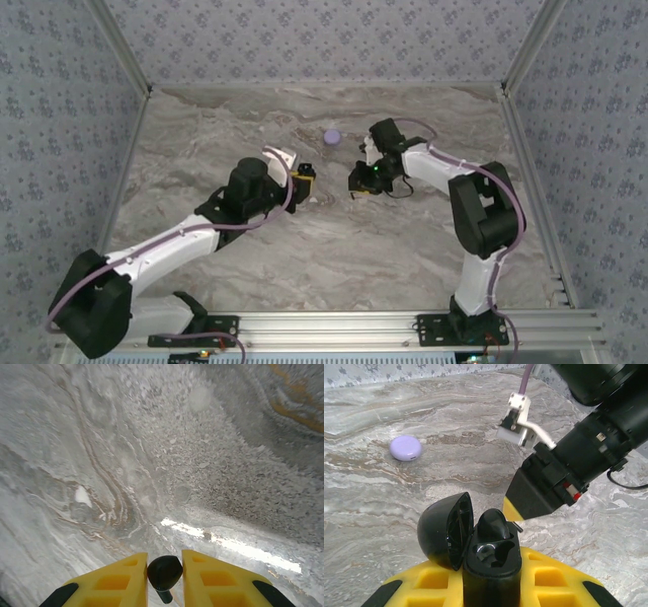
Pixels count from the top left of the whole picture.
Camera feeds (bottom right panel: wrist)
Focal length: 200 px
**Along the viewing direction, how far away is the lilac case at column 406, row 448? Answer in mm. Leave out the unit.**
318

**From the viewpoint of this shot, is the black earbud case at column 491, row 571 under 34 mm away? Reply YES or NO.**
NO

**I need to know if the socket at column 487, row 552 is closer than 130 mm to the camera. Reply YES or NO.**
YES

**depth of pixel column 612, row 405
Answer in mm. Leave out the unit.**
184

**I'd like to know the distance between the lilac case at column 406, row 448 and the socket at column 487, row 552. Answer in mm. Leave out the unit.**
288

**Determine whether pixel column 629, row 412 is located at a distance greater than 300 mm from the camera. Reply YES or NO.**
NO

